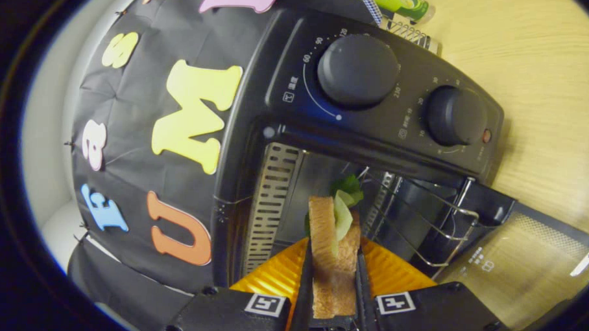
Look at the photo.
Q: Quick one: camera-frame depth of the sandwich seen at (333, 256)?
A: 109 mm.
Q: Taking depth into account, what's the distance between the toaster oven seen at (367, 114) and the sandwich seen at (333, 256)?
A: 91 mm.
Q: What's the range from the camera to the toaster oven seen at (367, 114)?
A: 88 mm.
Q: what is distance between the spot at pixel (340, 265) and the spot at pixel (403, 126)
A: 95 mm.
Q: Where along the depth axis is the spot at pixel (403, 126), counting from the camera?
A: 90 mm.
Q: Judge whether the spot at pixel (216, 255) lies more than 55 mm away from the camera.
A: Yes.
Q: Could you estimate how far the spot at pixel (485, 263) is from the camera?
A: 78 mm.
